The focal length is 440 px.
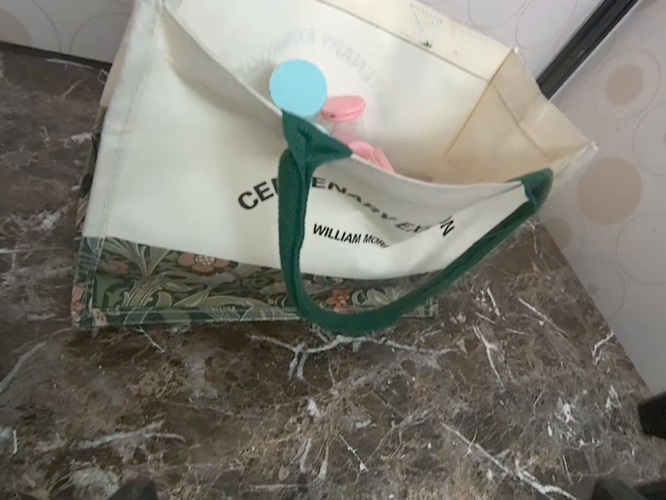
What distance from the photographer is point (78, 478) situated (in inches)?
10.96

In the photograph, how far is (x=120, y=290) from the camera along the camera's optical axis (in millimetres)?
341

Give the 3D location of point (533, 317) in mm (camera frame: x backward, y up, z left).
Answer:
(-574, -84, -270)

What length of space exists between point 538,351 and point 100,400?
471 mm

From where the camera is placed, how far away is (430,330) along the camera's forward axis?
47.5 cm

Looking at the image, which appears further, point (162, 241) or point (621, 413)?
point (621, 413)

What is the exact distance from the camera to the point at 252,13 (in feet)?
1.03

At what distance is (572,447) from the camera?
471mm

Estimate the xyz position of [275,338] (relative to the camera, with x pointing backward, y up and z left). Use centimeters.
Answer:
(-38.8, -7.1, 4.7)

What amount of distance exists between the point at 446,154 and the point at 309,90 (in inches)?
6.58

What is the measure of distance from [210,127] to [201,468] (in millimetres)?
211

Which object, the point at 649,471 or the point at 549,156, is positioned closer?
the point at 549,156

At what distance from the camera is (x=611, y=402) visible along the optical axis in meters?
0.55

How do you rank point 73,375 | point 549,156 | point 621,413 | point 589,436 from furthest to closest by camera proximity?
1. point 621,413
2. point 589,436
3. point 549,156
4. point 73,375

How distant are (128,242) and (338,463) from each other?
8.51 inches

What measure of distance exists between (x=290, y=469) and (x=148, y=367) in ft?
0.41

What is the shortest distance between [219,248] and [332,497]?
0.19 m

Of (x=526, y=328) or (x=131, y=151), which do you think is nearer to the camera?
(x=131, y=151)

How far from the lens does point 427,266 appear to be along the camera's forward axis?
0.39 m

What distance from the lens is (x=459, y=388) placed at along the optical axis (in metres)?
0.45

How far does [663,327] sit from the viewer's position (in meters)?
0.64

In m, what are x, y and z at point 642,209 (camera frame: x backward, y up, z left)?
(-0.663, 0.060, -0.491)

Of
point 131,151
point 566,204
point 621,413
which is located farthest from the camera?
point 566,204
